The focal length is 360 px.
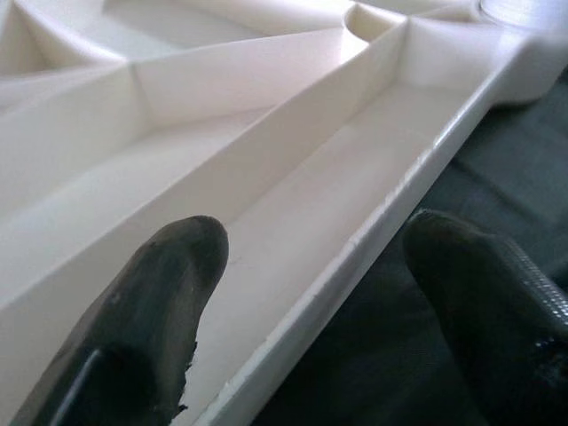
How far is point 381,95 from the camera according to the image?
238mm

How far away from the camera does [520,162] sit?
0.21 m

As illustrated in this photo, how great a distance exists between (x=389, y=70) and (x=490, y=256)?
200mm

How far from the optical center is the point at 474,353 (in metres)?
0.07

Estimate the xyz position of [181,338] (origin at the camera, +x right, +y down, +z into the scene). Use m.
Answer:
(-0.020, 0.023, 0.068)

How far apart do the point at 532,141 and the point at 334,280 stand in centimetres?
20.2

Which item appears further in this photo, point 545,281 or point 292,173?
point 292,173

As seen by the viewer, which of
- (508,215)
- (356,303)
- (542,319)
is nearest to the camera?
(542,319)

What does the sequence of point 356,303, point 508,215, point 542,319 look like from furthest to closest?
point 508,215
point 356,303
point 542,319

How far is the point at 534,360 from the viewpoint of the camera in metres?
0.06

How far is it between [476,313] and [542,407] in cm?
1.8

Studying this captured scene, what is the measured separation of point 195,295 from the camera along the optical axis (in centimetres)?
7.6

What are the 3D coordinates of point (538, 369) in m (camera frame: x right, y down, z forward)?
(0.040, 0.025, 0.057)

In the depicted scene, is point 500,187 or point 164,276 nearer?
point 164,276

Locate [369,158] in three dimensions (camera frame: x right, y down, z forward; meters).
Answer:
(0.044, -0.030, 0.196)

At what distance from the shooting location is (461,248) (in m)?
0.08

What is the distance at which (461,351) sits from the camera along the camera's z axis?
0.07m

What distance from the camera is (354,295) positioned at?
13.7cm

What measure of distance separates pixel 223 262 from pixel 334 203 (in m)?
0.09

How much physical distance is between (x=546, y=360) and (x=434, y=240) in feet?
0.12

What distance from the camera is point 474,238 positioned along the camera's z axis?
0.243 feet

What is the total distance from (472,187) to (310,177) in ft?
0.30

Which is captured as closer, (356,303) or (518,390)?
(518,390)
